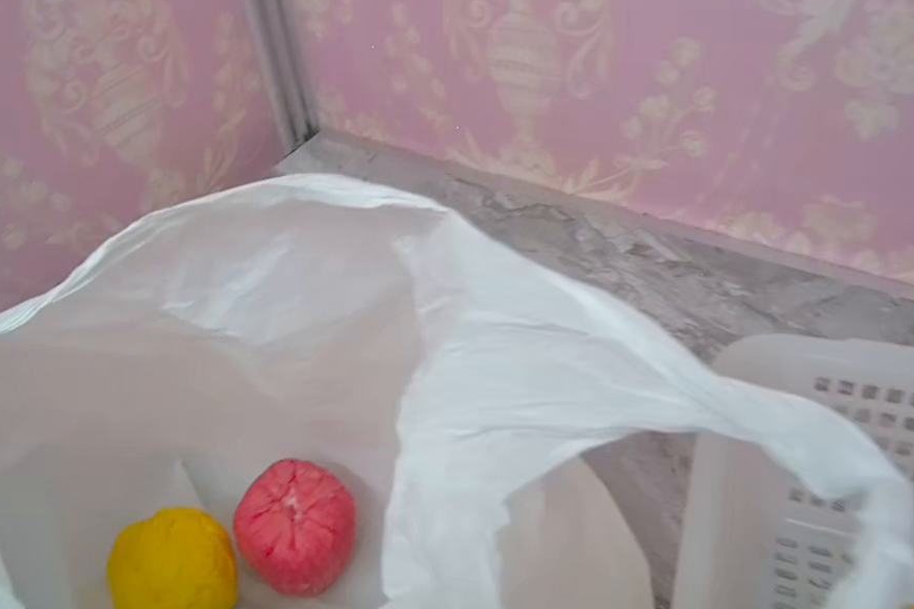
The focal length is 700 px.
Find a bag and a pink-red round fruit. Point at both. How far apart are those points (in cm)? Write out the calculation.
Bag: pixel (270, 311), depth ≈ 32.2 cm
Pink-red round fruit: pixel (298, 511), depth ≈ 40.4 cm
Gap in the image plane ≈ 11.1 cm
Depth gap = 40.4 − 32.2 = 8.2 cm
Distance = √(gap in the image plane² + depth gap²) = √(11.1² + 8.2²) = 13.8 cm
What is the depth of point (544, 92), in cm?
66.0
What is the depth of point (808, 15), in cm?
48.8
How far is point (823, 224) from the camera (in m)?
0.560
